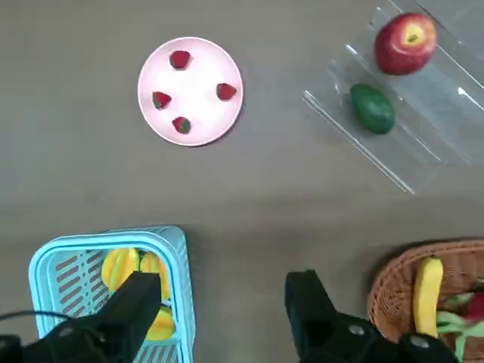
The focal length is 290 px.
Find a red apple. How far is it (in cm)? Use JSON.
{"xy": [405, 43], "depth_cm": 39.1}
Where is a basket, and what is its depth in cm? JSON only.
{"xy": [68, 286], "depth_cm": 49.8}
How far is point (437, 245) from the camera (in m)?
0.528
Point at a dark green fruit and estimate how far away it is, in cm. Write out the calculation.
Pixel: (373, 109)
Opposite edges: (356, 84), (388, 132)
Span in the image = sqrt((388 - 356)^2 + (132 - 84)^2) = 58 px
Physical span: about 9.7 cm
Distance = focal length * physical span / span in the image = 290 * 9.7 / 58 = 48.5 cm
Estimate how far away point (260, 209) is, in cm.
59.5
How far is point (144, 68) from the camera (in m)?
0.544
